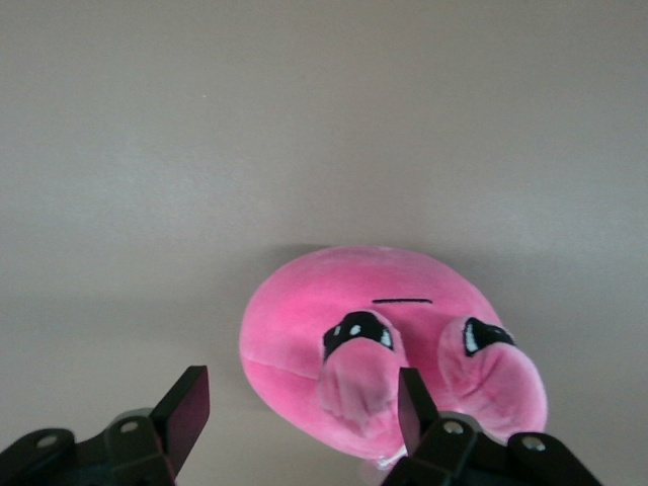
Estimate the camera's range to pixel (397, 181).
A: 0.651 m
B: 0.347 m
Answer: B
Work out whether pixel (554, 295) or the toy seen at (390, 349) is the more distant one.
A: the toy seen at (390, 349)
B: pixel (554, 295)
Answer: B
Let me know how far beyond pixel (504, 413) pixel (546, 350) sits along the viewing direction.
A: 0.093 m
B: 0.050 m
C: 0.174 m
Answer: C
